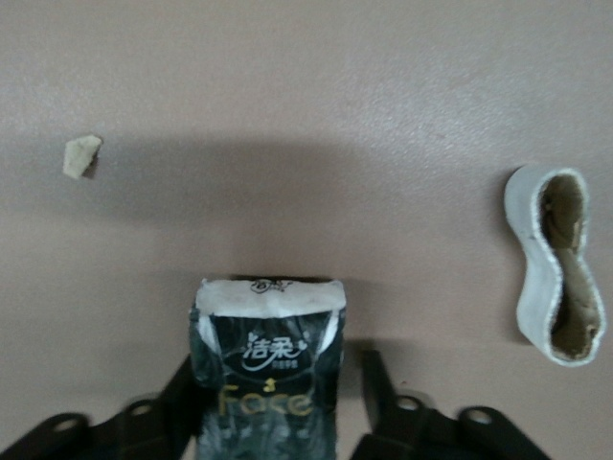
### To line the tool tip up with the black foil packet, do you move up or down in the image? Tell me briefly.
The gripper should go up.

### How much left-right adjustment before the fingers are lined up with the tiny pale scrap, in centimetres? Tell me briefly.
It's 7.6 centimeters to the left.

